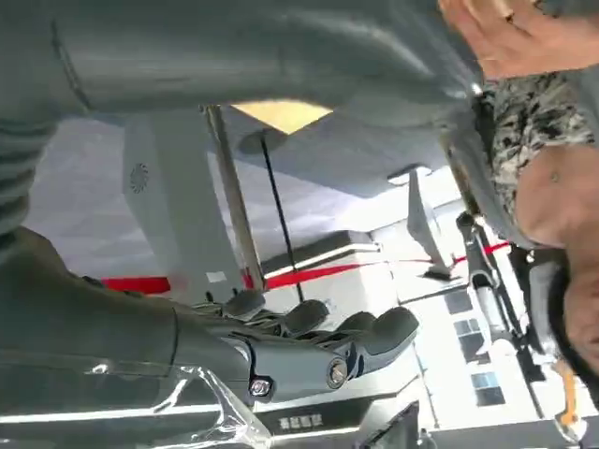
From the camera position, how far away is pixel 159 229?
113.0 cm

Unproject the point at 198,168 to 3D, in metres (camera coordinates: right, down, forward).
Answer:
(-0.312, -0.173, 1.256)

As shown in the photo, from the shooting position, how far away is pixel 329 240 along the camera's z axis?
5.635m

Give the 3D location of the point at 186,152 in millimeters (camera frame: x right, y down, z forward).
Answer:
(-348, -222, 1250)

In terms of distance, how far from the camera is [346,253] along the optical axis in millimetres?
5638

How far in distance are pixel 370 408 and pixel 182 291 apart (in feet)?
14.131

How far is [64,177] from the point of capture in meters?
2.075

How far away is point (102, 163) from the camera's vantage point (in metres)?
2.063

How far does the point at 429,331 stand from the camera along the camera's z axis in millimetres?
5649

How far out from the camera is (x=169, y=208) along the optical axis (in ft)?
3.655

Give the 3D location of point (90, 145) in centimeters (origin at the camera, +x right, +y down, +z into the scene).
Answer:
(-98.3, -37.3, 189.1)

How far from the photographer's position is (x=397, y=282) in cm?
592.9

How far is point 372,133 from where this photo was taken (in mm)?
2734
